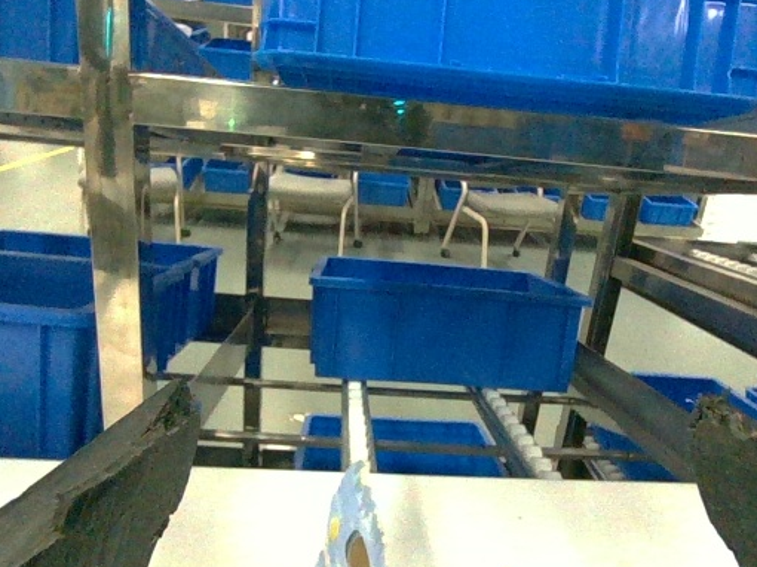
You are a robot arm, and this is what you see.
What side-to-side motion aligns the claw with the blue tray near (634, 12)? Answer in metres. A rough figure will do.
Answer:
0.17 metres to the right or so.
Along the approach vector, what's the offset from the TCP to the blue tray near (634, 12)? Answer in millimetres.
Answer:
416 millimetres along the approach axis.
